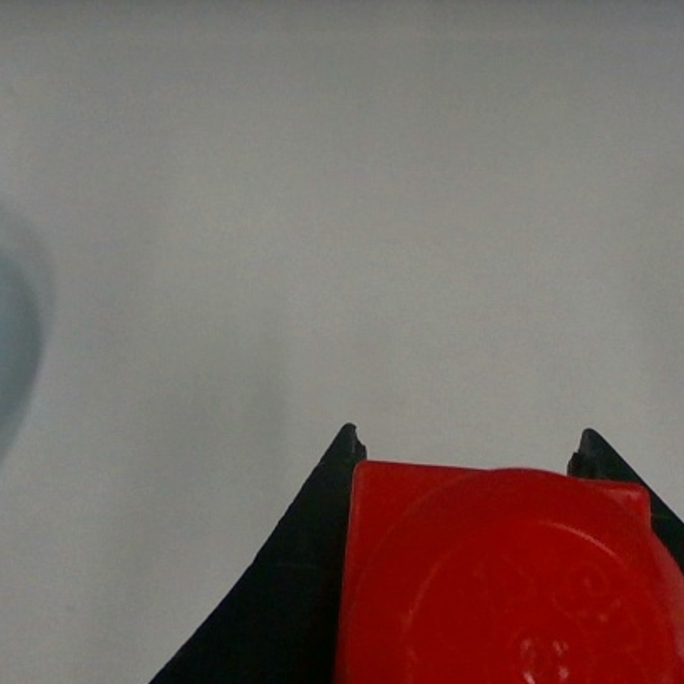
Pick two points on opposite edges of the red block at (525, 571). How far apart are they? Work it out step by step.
Physical span ≈ 3.3 cm
Opposite edges: (342, 571), (681, 571)
Apparent span = 681 - 342 = 339 px
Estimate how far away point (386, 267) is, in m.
0.293
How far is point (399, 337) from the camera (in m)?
0.271
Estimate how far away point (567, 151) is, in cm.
33.9
